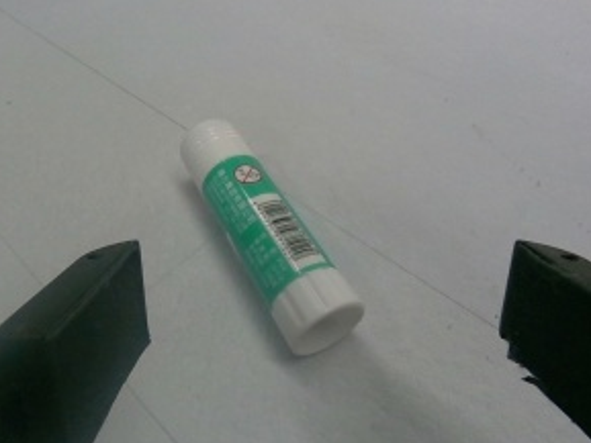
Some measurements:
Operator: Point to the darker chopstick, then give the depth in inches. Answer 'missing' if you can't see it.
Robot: missing
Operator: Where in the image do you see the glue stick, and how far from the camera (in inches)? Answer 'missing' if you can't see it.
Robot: <270, 233>, 6 in
